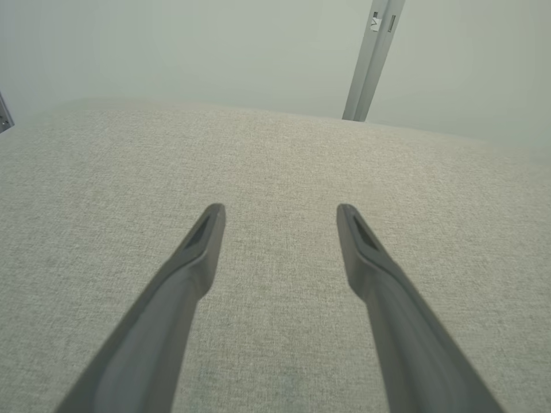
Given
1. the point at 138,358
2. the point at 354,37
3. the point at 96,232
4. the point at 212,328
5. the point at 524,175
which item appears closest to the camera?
the point at 138,358

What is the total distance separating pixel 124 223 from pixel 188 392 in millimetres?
129

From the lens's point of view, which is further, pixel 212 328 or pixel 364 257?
pixel 212 328

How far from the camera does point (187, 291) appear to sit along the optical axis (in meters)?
0.077

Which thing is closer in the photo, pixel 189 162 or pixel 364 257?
pixel 364 257

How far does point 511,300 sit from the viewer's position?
0.662 feet

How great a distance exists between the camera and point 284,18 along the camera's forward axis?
0.585 meters

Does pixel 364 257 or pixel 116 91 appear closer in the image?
pixel 364 257

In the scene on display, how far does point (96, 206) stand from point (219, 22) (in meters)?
0.541

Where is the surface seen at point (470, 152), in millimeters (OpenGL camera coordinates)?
(263, 72, -376)

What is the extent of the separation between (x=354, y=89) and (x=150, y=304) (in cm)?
73.5

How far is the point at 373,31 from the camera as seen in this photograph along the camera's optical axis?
0.605 meters

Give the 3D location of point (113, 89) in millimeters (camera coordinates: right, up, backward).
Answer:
(-404, 294, -682)

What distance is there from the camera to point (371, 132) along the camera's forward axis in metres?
0.391

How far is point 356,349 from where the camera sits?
0.550ft

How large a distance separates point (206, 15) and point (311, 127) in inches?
16.04

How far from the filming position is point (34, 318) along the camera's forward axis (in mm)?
158

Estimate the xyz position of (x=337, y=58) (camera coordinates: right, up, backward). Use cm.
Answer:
(14.4, 34.4, -64.2)

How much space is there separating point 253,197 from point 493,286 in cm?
19.9

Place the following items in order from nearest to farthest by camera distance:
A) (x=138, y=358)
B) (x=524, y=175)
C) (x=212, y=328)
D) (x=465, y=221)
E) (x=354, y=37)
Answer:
(x=138, y=358) → (x=212, y=328) → (x=465, y=221) → (x=524, y=175) → (x=354, y=37)

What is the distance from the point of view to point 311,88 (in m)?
0.690

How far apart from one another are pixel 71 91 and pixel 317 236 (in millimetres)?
783

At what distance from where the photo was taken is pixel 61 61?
2.084ft
